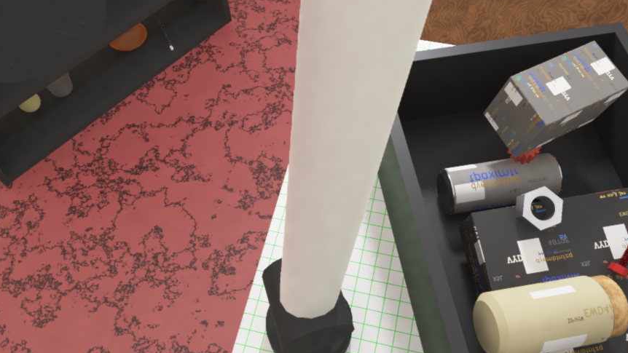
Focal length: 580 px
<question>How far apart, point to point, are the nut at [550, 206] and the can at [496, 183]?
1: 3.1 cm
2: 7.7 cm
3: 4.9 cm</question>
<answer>2</answer>
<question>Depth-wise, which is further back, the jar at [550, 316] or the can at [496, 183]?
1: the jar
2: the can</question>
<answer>2</answer>
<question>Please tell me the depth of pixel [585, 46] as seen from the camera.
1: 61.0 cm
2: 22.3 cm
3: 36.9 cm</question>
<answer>1</answer>
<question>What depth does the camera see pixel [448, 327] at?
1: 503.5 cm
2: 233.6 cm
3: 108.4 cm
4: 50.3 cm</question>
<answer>4</answer>
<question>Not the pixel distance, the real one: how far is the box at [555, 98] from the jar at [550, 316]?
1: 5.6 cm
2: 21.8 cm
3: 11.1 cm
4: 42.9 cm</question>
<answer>2</answer>
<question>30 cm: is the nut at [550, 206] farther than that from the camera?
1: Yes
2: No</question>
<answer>1</answer>
